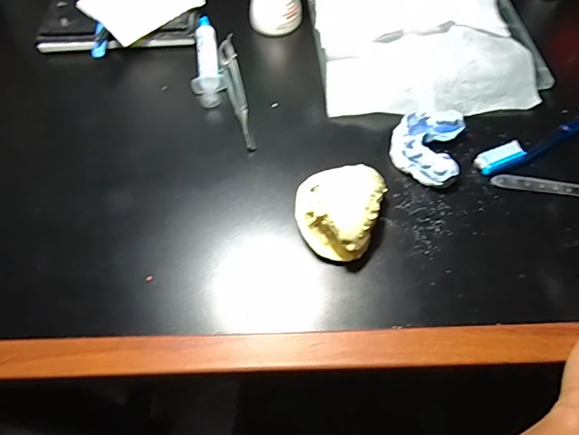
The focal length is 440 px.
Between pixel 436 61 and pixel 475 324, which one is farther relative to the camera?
pixel 436 61

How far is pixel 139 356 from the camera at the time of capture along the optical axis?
0.284m

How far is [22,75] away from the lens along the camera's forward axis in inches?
20.33

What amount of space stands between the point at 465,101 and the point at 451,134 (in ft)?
0.171

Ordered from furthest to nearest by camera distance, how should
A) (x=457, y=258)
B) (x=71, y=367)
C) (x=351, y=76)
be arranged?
(x=351, y=76) > (x=457, y=258) > (x=71, y=367)

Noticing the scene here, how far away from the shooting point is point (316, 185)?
0.313m

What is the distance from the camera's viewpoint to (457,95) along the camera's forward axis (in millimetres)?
386

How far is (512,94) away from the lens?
0.386 m

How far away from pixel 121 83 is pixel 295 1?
186 mm

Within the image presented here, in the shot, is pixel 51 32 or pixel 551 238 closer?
pixel 551 238

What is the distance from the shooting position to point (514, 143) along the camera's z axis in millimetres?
350

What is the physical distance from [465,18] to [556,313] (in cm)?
28.3

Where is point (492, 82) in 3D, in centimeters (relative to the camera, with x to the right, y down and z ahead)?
(17.6, -11.7, 38.5)

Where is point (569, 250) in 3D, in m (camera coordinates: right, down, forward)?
(0.199, 0.023, 0.314)

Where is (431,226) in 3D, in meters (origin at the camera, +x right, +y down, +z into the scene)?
(0.106, 0.007, 0.331)

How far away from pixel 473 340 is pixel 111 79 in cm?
38.0

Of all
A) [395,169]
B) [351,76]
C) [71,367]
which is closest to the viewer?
[71,367]

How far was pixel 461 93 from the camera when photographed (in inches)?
15.22

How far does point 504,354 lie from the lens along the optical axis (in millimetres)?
278

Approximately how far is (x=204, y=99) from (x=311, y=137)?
0.099 m

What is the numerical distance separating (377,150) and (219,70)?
0.163 m

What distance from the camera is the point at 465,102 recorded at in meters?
0.386

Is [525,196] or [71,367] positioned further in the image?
[525,196]
